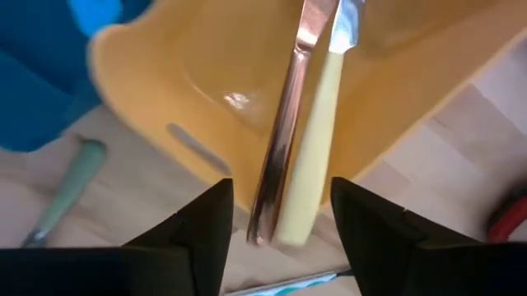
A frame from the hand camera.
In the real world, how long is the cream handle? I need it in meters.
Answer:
0.110 meters.
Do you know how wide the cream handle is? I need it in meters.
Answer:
0.016 meters.
